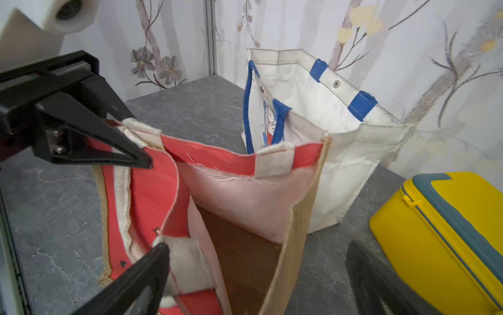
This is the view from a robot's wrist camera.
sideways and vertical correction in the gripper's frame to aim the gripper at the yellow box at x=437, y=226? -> 274 millimeters right, 125 millimeters down
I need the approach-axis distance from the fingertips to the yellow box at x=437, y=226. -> 133 millimeters
